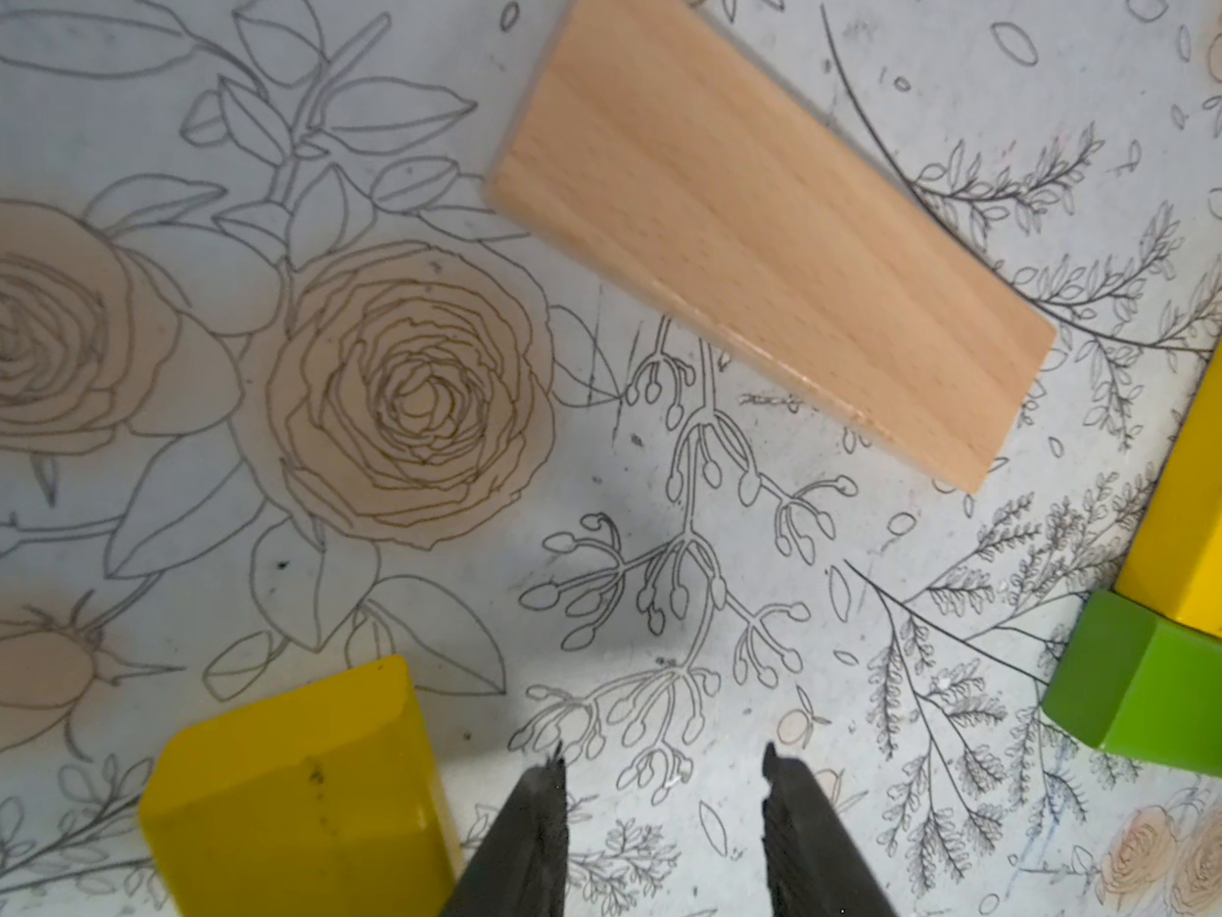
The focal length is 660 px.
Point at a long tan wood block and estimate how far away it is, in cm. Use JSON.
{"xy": [666, 164], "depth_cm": 8.0}
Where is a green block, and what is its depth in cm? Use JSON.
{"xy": [1162, 695], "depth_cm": 14.4}
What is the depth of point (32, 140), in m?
0.069
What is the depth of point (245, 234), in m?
0.078
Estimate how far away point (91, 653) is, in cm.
8.1
